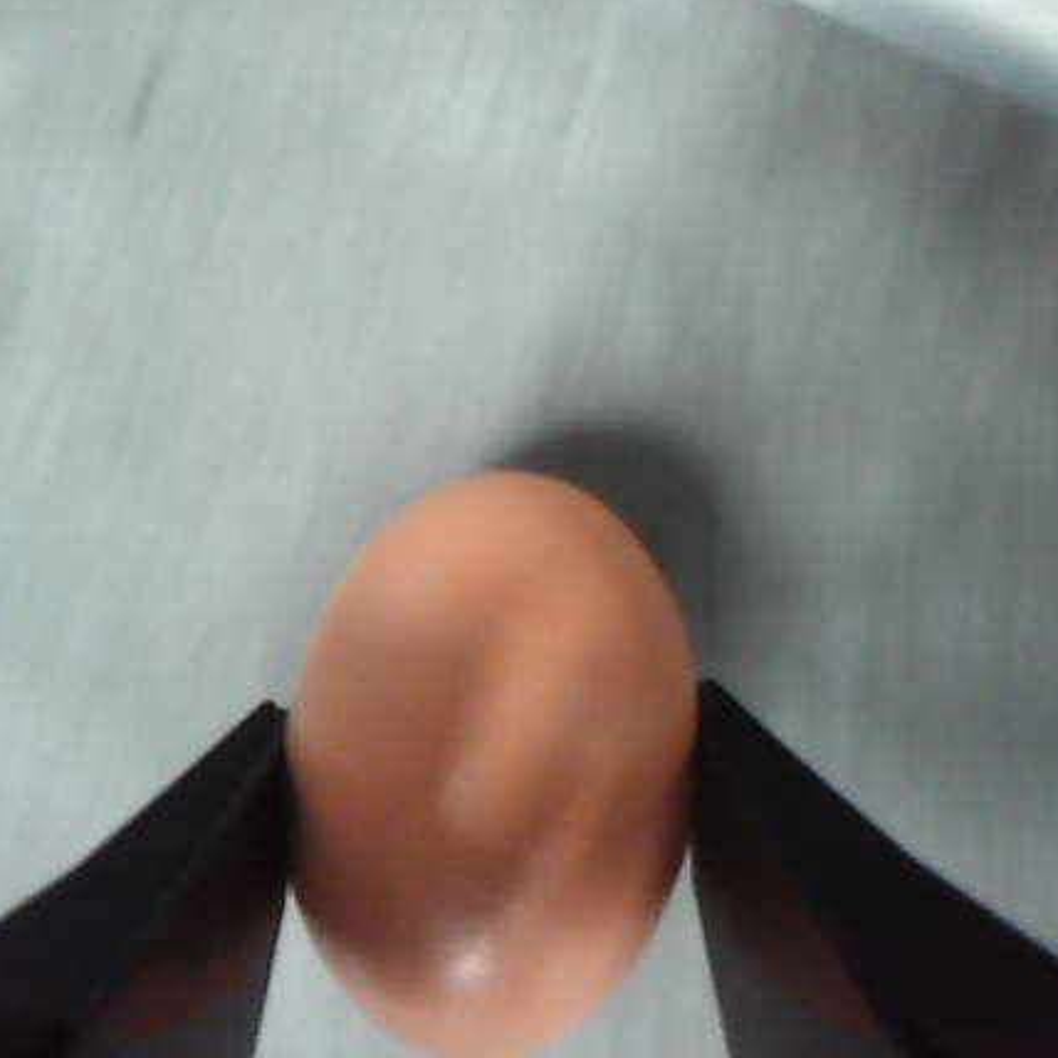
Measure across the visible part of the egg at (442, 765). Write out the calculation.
True size ≈ 3.6 cm
Endpoints: (290, 765), (688, 765)
Apparent size = 688 - 290 = 398 px
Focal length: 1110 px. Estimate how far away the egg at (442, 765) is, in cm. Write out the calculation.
Depth = focal length × true size / apparent size = 1110 × 3.6 / 398 = 10.0 cm
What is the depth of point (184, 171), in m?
0.146
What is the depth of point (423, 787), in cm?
9.4
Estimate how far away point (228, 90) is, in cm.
14.5
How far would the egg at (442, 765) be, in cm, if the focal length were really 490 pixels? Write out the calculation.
Depth = focal length × true size / apparent size = 490 × 3.6 / 398 = 4.4 cm
